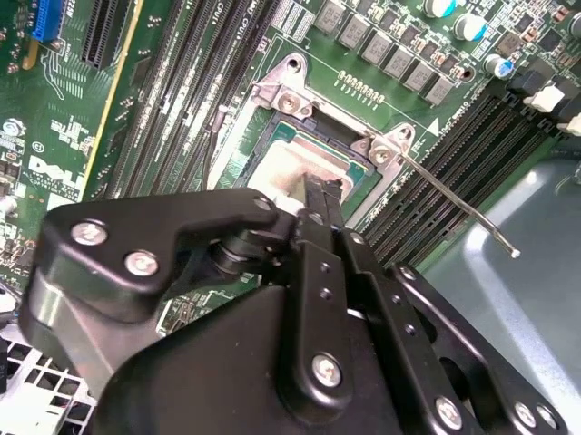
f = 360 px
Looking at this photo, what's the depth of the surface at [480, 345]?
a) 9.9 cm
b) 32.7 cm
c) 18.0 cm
a
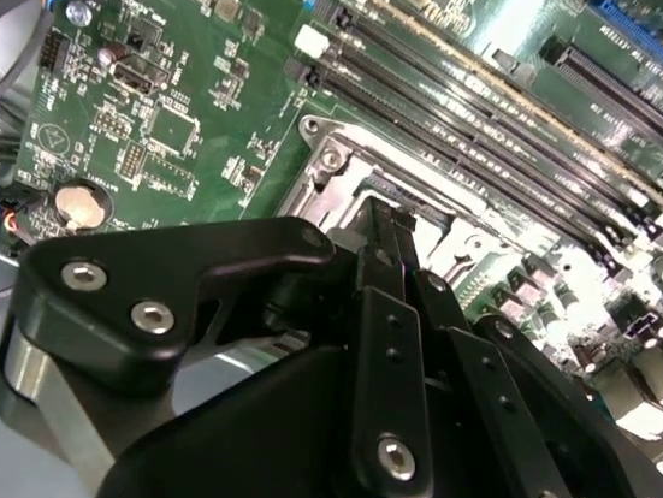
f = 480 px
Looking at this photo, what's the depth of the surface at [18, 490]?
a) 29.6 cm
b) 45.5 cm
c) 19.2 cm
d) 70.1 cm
a
